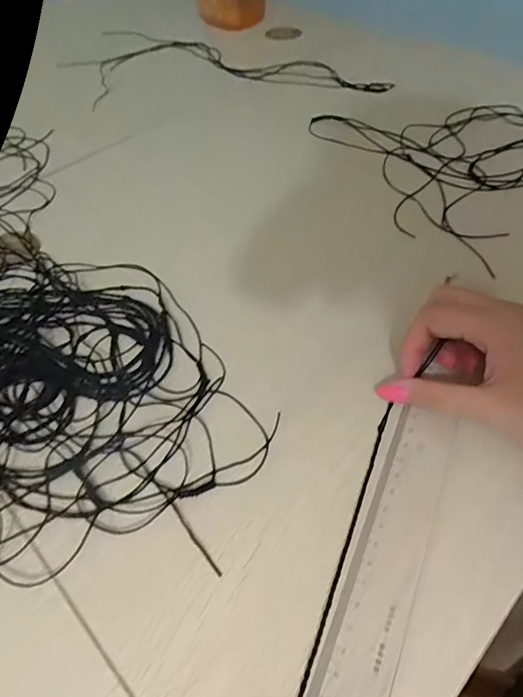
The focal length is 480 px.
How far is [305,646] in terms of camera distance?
215 millimetres

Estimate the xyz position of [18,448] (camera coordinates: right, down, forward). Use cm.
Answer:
(-14.3, 5.9, 28.2)

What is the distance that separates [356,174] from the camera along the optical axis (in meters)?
0.444

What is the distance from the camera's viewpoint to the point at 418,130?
48.3cm

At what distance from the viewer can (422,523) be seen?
9.71 inches

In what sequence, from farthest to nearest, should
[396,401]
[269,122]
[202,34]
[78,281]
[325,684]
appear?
[202,34], [269,122], [78,281], [396,401], [325,684]

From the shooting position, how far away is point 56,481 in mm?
268

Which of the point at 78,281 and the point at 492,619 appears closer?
the point at 492,619

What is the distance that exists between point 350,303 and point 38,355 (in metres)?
0.226

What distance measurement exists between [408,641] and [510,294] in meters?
0.435

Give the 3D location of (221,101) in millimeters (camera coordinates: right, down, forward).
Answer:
(-49, -301, 582)

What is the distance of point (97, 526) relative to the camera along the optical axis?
25.1cm

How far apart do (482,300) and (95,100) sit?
539mm

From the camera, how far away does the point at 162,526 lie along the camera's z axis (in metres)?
0.248

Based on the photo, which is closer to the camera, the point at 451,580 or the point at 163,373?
the point at 451,580

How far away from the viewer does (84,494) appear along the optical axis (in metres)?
0.262

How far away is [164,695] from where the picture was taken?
0.207m

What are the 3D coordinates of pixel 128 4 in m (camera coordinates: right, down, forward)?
(-0.189, -0.491, 0.682)

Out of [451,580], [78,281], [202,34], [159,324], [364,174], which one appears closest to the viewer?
[451,580]

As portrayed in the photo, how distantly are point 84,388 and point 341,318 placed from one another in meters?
0.185

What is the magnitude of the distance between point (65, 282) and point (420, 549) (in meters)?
0.306

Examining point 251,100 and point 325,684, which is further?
point 251,100

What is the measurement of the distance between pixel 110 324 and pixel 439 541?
0.813 ft
